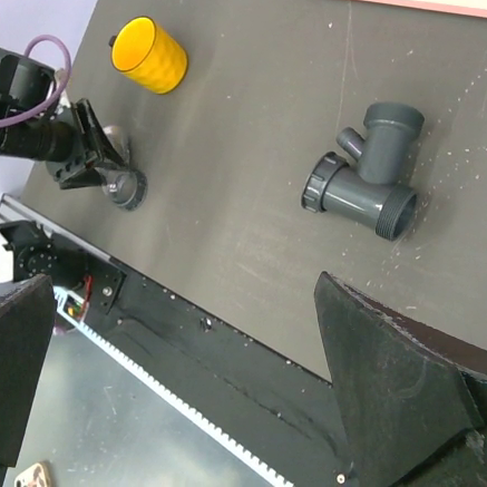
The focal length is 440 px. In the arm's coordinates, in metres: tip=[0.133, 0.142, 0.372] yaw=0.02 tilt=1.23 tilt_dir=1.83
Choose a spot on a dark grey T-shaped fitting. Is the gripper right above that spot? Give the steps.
Dark grey T-shaped fitting: pixel (367, 194)
Spot straight below the gripper: (392, 326)
Gap right in the image ≈ 0.001 m
Gap up in the image ≈ 0.126 m
Image right, in the arm's axes = (cos(yaw), sin(yaw)) = (cos(0.02), sin(0.02)) = (1.000, 0.020)
Image up, in the arm's axes = (-sin(yaw), cos(yaw)) = (-0.020, 1.000)
Move = gap right * image right + gap up * image up = 0.001 * (1.000, 0.020) + 0.126 * (-0.020, 1.000) = (-0.002, 0.126) m
Goal = tip + move = (0.133, 0.142) + (-0.002, 0.126) = (0.131, 0.268) m
Distance to move = sqrt((-0.002)^2 + 0.126^2) = 0.126 m
Lined up (within 0.02 m)? 0.126 >= 0.02, so no
